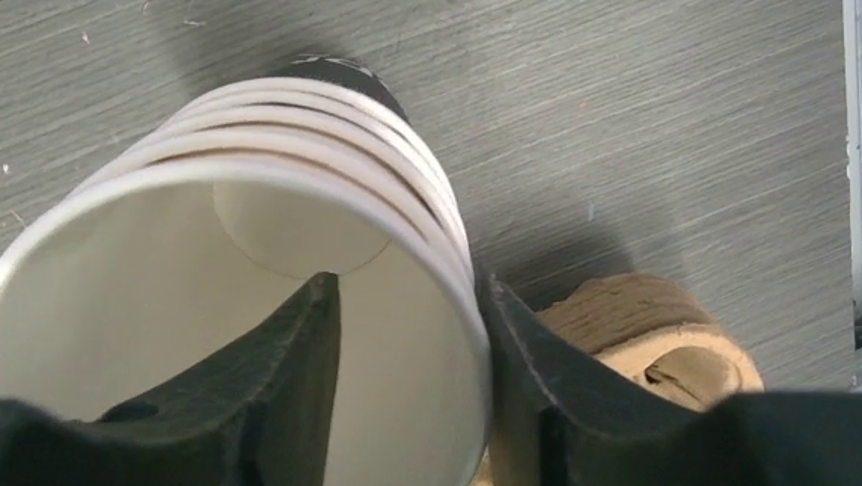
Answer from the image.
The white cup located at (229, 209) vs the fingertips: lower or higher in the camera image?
higher
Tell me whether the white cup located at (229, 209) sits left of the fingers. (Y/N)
Y
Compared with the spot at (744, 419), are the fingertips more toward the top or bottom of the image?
top
